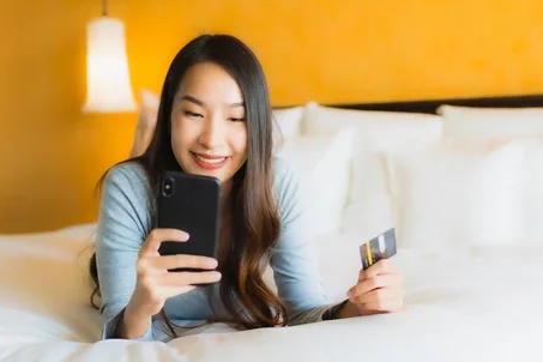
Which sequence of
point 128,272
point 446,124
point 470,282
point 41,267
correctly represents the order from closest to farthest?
point 128,272 < point 470,282 < point 41,267 < point 446,124

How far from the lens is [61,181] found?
3.53 meters

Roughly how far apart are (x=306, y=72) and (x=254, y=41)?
294mm

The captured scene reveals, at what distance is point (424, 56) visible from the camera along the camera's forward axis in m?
2.39

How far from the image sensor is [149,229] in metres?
1.11

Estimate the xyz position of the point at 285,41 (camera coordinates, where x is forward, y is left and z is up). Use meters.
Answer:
(2.75, -0.06, 0.58)

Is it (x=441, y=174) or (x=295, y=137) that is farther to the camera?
(x=295, y=137)

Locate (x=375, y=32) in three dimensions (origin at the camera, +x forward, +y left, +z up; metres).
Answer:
(2.51, -0.40, 0.56)

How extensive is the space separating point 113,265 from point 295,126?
4.65 ft

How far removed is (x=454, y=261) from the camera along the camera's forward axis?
1546 millimetres

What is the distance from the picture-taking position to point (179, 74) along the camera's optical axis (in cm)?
113

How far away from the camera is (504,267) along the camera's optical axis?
1410mm

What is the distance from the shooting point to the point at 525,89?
7.21ft

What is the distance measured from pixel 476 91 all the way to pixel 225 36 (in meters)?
1.40

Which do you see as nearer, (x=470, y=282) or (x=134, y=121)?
(x=470, y=282)

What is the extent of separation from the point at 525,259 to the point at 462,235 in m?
0.26

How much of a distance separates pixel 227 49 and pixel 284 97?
1.67 metres

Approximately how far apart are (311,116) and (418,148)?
0.51 m

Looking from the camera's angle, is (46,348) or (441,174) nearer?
(46,348)

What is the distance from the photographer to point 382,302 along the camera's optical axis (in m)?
1.00

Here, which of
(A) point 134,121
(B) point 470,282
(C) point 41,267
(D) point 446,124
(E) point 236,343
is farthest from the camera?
(A) point 134,121

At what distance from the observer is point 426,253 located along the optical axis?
170cm

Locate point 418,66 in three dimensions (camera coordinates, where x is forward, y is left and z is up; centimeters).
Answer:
(241, -54, 42)
